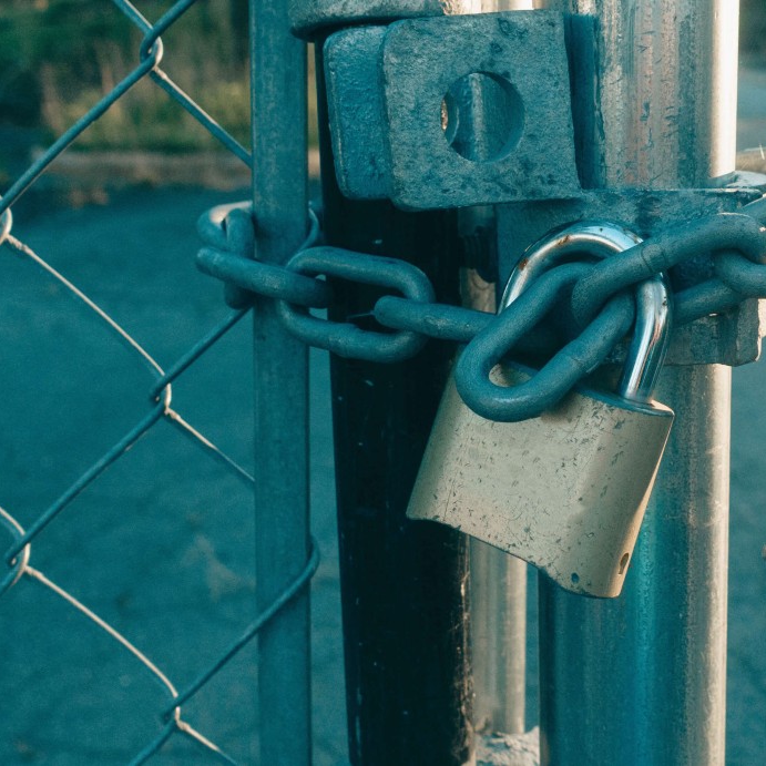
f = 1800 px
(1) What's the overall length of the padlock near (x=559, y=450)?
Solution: 2.9 in
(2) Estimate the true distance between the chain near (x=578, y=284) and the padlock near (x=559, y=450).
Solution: 1.4 in
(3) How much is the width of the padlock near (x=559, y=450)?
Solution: 1.9 in
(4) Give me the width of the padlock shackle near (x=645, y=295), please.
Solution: 1.3 in
